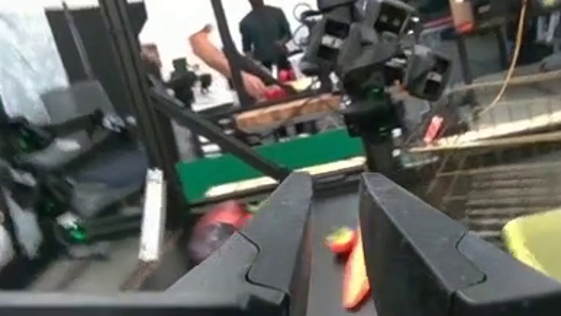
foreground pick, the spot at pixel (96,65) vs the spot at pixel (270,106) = the spot at pixel (270,106)
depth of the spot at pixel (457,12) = 12.9 ft
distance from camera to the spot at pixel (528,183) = 2.0 ft
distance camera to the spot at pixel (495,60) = 13.3 ft
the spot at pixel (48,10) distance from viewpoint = 11.6 ft
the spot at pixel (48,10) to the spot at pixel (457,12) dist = 10.9 ft
